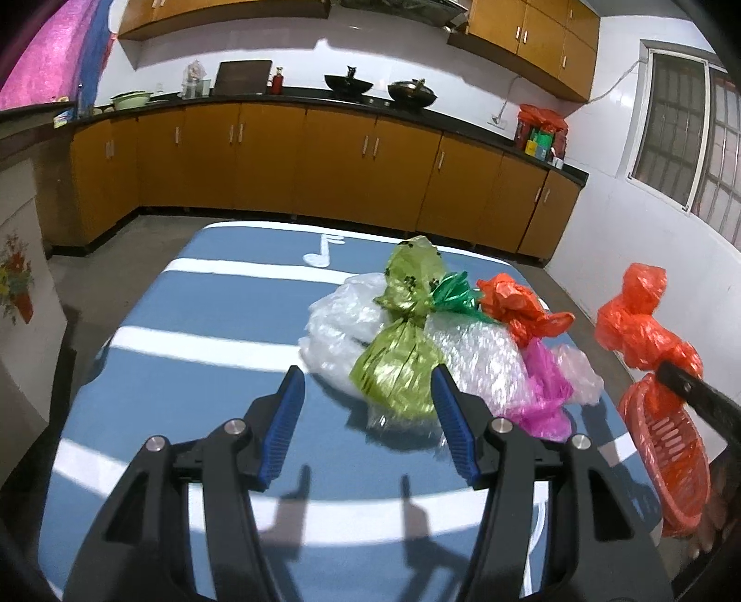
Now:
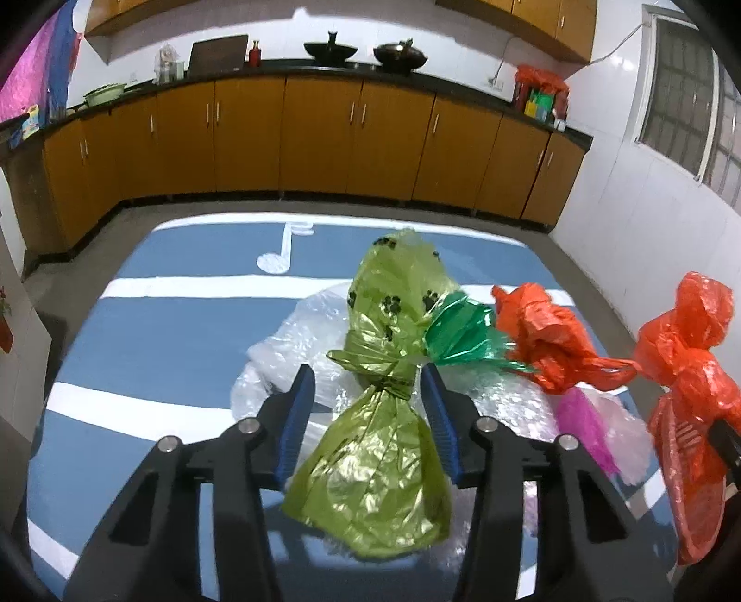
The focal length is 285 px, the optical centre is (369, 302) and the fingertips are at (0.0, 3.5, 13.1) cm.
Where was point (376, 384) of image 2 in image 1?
[403, 316]
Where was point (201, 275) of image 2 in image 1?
[257, 262]
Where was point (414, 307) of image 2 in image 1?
[424, 286]
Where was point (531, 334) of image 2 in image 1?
[501, 302]
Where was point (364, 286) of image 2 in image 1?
[394, 266]
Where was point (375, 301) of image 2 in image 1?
[400, 277]
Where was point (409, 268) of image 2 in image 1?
[421, 262]
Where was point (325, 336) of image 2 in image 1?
[367, 298]
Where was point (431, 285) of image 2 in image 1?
[435, 275]
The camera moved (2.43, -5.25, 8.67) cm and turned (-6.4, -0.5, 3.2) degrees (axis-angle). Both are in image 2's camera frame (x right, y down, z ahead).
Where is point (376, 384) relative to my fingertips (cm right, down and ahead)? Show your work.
Match in image 1: (403, 316)
Lens distortion: small
With the camera's turn undone = (403, 316) rotated by (6.4, 0.5, -3.2) degrees = (405, 282)
Parallax in y = 282 - 384 = -102 px
Pixels from centre = 282 - 302 = -20 px
Depth = (focal length * move down - pixels from centre * move ahead) / parallax = (285 * (-5.25) - (-20) * 8.67) / (-102) = (-1496.25 - (-173.4)) / (-102) = -1322.85 / (-102) = 13.0 cm
Right of the camera = (x - centre x) * depth / focal length = (376 - 369) * 13.0 / 285 = 0.3 cm
Down from the camera = (y - centre y) * depth / focal length = (384 - 302) * 13.0 / 285 = 3.7 cm
From the fingertips = (right, down, depth) - fingertips = (0.3, 3.7, 13.0) - (0.0, 3.5, 13.1) = (0.3, 0.2, -0.1) cm
Between the fingers? yes
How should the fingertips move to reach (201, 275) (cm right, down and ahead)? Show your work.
Match in image 1: (257, 262)
Lens distortion: too large to triangulate
Estimated depth ≈ 23.8 cm
Right of the camera ≈ -16.1 cm
Down from the camera ≈ -2.6 cm
From the fingertips = (right, down, depth) - fingertips = (-16.1, -2.6, 23.8) - (0.0, 3.5, 13.1) = (-16.1, -6.1, 10.7) cm
Between the fingers? no
